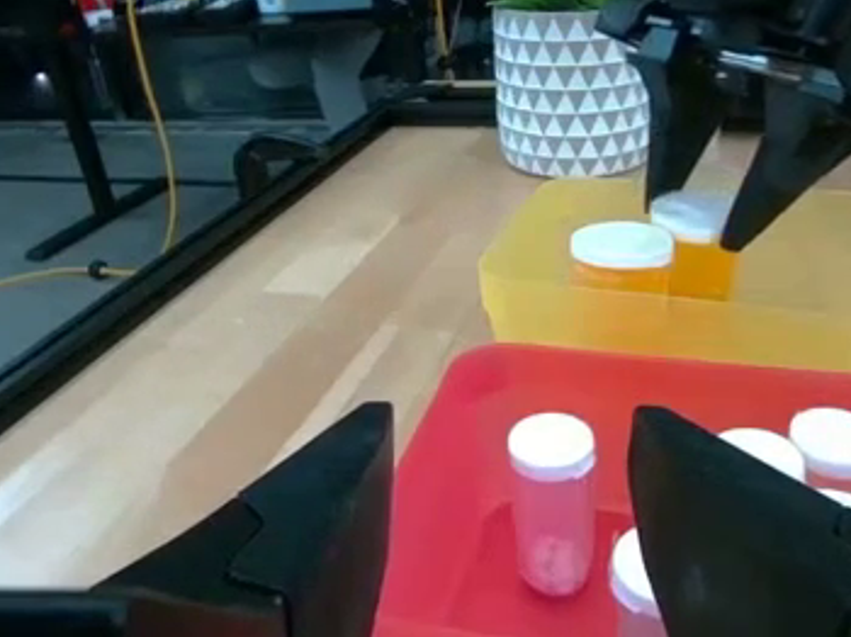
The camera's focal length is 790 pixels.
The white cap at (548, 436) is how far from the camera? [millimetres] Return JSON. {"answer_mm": 246}
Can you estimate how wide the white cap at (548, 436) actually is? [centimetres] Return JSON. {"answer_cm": 2.6}
